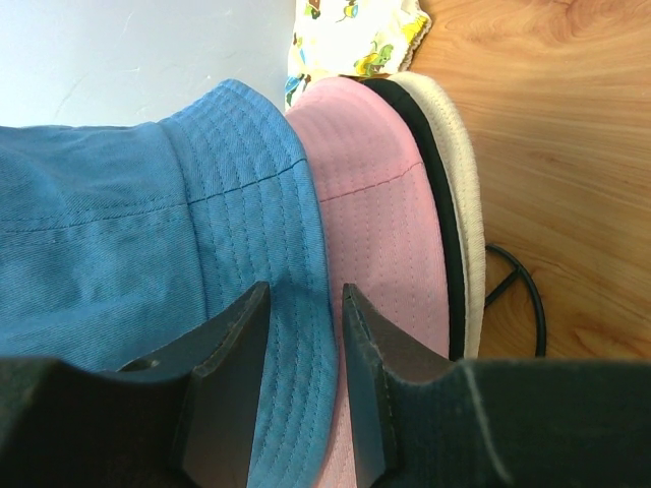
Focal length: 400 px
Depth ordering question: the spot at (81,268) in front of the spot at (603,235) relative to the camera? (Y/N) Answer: Y
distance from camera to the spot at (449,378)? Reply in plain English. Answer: The range from the camera to the spot at (449,378) is 38 mm.
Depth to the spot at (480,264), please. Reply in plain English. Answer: The distance between the lens and the spot at (480,264) is 158 mm.
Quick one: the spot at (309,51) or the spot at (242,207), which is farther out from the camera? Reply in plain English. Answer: Between the spot at (242,207) and the spot at (309,51), the greater distance from the camera belongs to the spot at (309,51).
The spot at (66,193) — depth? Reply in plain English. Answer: Looking through the camera, the spot at (66,193) is about 143 mm away.
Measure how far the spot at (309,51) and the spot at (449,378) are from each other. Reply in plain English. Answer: Going straight from the spot at (309,51) to the spot at (449,378) covers 656 mm.
